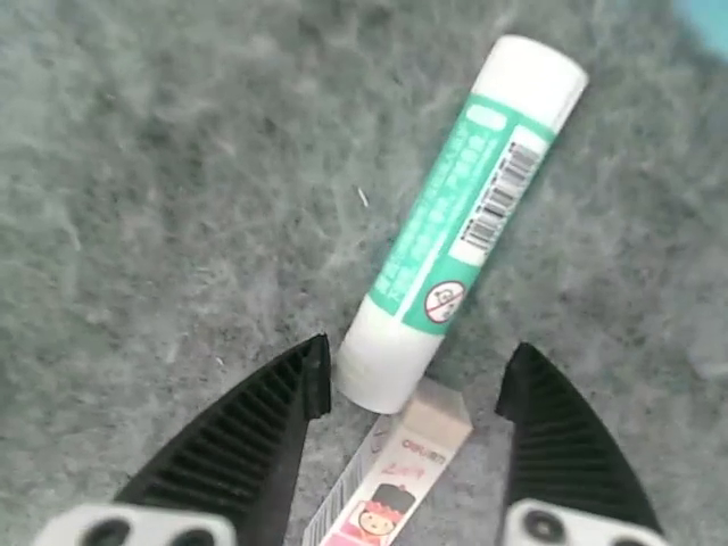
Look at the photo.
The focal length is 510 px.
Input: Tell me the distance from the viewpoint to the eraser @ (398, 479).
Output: 4.9 inches.
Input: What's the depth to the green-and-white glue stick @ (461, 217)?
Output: 4.1 inches or so.
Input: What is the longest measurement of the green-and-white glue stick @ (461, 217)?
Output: Looks like 3.3 inches.
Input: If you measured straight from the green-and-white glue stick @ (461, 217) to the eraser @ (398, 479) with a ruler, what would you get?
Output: Best guess: 2.6 inches.
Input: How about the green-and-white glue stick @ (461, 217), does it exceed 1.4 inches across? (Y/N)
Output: N
